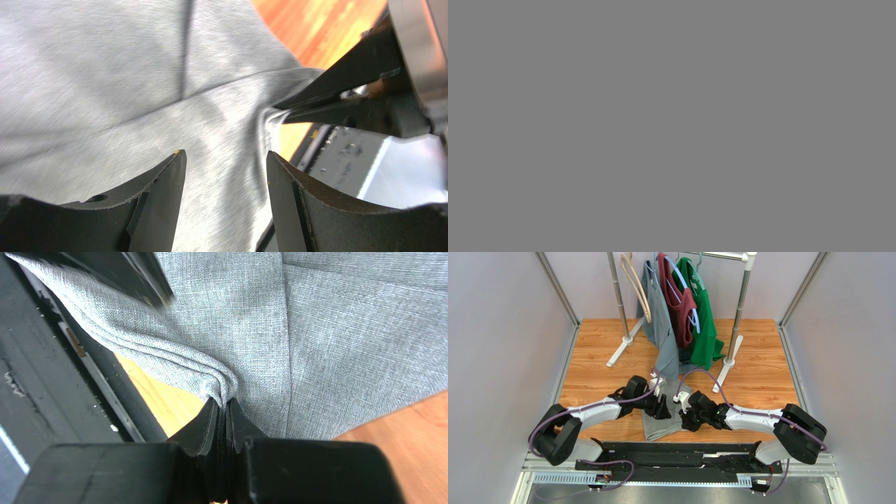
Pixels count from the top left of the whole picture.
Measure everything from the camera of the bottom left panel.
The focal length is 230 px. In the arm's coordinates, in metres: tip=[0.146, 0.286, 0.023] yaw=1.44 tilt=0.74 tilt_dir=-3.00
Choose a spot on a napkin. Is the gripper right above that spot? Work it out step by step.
Napkin: pixel (325, 341)
Going straight down, the gripper lands at: (224, 399)
Gap right in the picture ≈ 0.063 m
Gap up in the picture ≈ 0.040 m
Picture right, in the arm's axes = (cos(yaw), sin(yaw)) = (cos(1.44), sin(1.44)) = (0.130, 0.991)
Picture up, in the arm's axes = (-sin(yaw), cos(yaw)) = (-0.991, 0.130)
Move = gap right * picture right + gap up * picture up = 0.063 * (0.130, 0.991) + 0.040 * (-0.991, 0.130) = (-0.031, 0.068) m
New position = tip + move = (0.146, 0.286) + (-0.031, 0.068) = (0.115, 0.354) m
Distance to move = sqrt((-0.031)^2 + 0.068^2) = 0.075 m
Lined up (within 0.02 m)? 0.075 >= 0.02, so no
